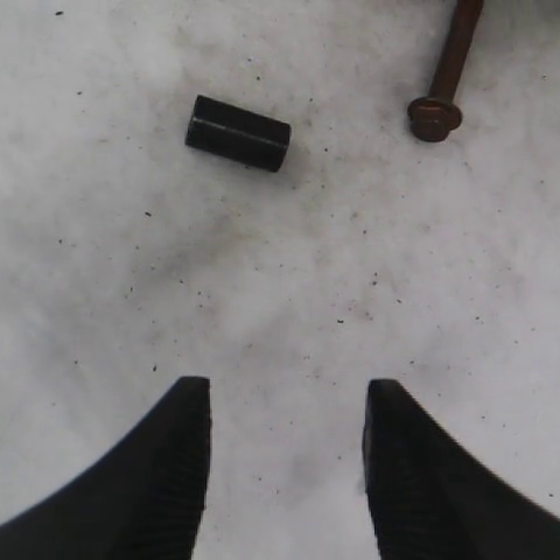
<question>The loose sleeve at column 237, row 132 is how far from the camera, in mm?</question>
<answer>192 mm</answer>
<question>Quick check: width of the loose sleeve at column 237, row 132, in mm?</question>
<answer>17 mm</answer>
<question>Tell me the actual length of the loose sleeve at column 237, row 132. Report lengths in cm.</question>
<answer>3.3 cm</answer>
